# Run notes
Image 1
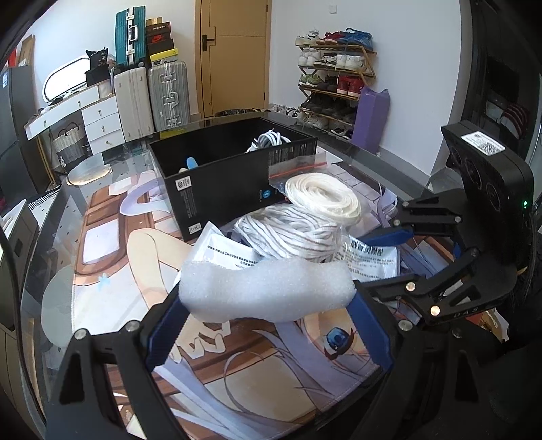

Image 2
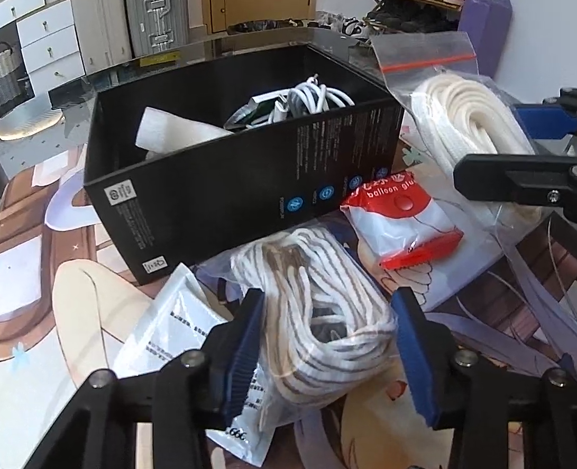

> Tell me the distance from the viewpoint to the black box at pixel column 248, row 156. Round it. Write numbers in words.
Fifteen centimetres.
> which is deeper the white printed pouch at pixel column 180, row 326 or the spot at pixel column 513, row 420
The white printed pouch at pixel column 180, row 326.
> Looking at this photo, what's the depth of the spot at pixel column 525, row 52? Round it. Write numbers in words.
One hundred two centimetres.
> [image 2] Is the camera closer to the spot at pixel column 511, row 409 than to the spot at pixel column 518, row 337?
Yes.
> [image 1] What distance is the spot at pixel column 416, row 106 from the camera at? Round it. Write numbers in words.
One hundred three centimetres.
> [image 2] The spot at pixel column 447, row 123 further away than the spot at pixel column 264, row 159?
No.
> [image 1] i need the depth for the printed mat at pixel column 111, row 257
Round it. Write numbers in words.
Eighteen centimetres.
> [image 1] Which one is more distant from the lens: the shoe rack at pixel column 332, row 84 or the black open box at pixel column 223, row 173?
The shoe rack.
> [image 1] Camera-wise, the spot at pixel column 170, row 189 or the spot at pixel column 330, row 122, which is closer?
The spot at pixel column 170, row 189.
